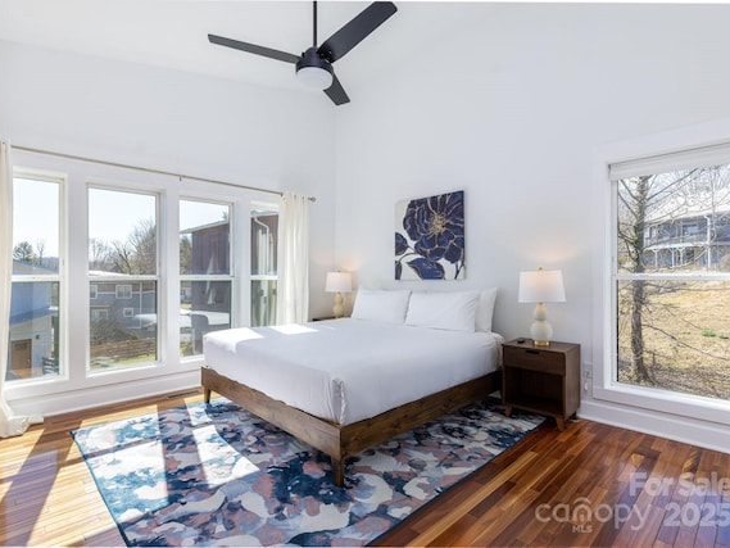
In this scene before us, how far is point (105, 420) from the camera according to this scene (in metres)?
2.93

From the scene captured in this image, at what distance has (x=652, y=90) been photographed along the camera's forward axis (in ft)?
9.33

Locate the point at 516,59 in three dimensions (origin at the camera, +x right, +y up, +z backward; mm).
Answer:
(1370, 1946, -3529)

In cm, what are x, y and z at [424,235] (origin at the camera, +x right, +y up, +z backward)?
(64, 42, -421)

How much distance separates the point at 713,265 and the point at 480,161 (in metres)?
1.97

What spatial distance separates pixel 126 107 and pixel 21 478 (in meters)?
3.02

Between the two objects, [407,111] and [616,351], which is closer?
[616,351]

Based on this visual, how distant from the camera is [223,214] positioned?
4.29 meters

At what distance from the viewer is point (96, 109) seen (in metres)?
3.28

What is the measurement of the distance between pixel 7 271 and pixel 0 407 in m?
1.00

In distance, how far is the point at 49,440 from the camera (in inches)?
101

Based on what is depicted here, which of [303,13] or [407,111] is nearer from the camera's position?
[303,13]

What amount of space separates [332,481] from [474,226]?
8.81 feet

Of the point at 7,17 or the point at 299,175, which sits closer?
the point at 7,17

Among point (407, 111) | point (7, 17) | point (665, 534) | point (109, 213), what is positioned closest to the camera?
point (665, 534)

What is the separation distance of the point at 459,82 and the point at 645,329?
281cm

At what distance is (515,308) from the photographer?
11.7 feet

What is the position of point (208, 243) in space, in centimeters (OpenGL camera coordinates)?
(-173, 34, -416)

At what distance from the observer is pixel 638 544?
1683 mm

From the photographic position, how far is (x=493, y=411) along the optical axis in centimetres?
323

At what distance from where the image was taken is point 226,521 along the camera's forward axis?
1.76 meters

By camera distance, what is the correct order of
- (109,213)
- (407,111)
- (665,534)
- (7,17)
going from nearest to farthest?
1. (665,534)
2. (7,17)
3. (109,213)
4. (407,111)

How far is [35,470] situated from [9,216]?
187 centimetres
